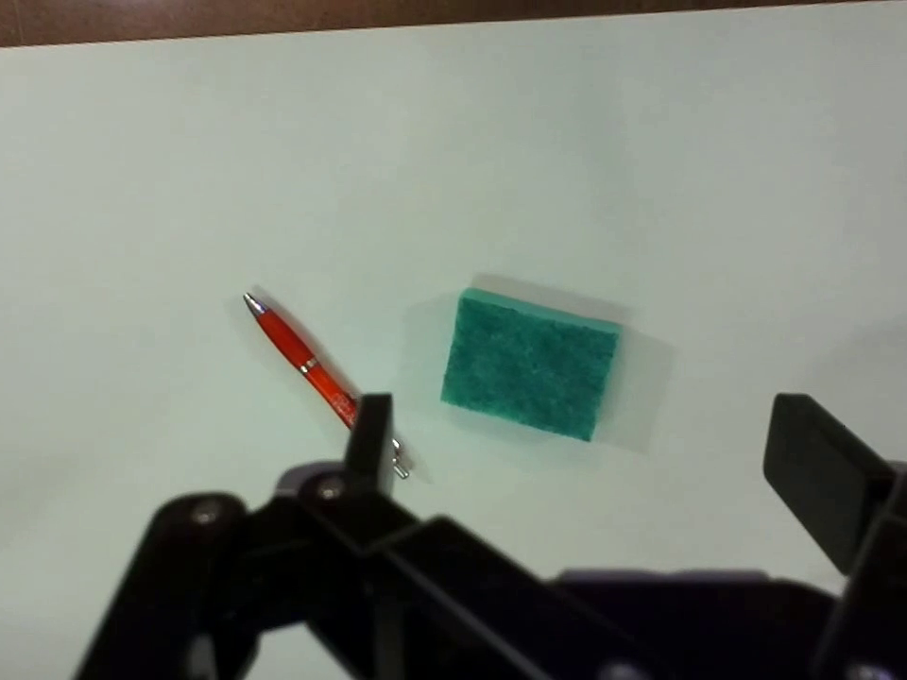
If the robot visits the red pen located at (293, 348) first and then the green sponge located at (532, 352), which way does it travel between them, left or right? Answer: Right
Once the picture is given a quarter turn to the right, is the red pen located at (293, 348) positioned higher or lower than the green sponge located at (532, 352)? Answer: Higher
